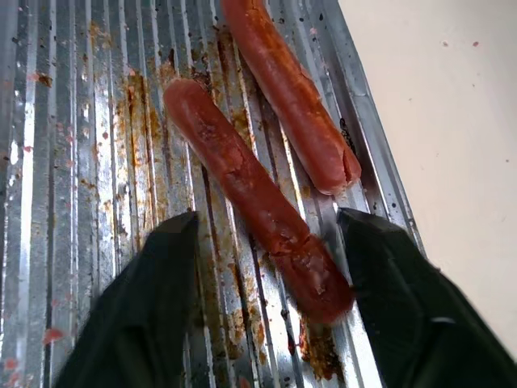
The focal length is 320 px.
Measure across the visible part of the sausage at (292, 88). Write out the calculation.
Physical span ≈ 1.7 cm
Endpoints: (269, 102), (310, 79)
Apparent span = √((310 − 269)² + (102 − 79)²) = 47 px
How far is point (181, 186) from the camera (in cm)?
11.5
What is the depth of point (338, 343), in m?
0.099
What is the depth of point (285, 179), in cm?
11.7
